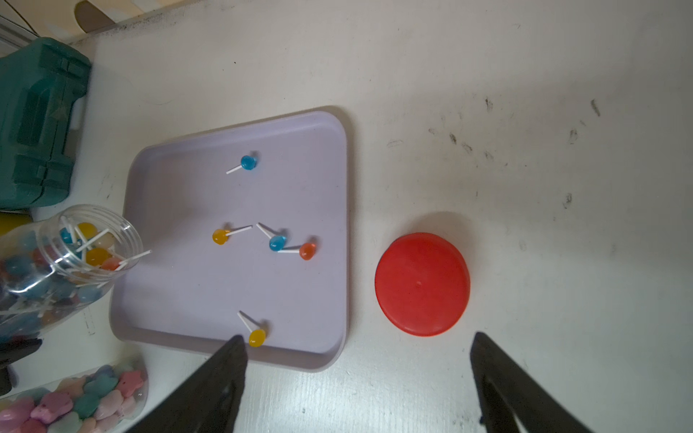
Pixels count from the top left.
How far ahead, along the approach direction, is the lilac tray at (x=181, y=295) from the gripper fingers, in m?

0.143 m

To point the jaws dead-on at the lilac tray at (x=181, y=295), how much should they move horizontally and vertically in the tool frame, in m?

0.196 m to the left, then 0.115 m down

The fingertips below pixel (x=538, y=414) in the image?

no

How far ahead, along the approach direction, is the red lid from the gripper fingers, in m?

0.073 m

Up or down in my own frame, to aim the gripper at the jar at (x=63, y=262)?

down

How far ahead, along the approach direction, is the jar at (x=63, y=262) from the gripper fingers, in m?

0.098 m

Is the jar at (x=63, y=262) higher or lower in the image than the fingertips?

higher

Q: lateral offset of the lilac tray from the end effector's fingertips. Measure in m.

0.196 m to the left

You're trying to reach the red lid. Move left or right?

right

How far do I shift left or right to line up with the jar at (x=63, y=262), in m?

0.240 m to the left

